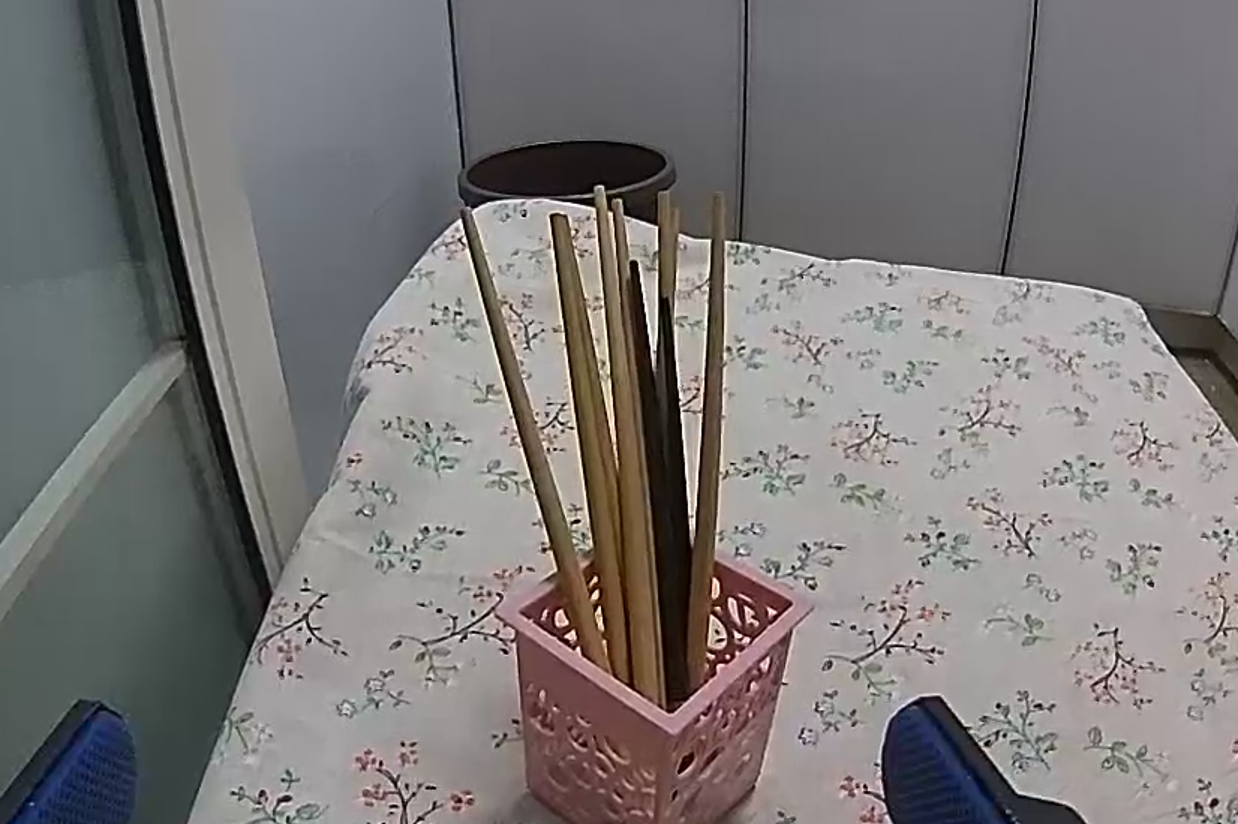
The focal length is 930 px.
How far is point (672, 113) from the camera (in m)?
1.19
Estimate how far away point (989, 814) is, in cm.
8.3
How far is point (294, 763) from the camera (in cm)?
36.7
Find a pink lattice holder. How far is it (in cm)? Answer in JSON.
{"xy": [643, 776], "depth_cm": 28.6}
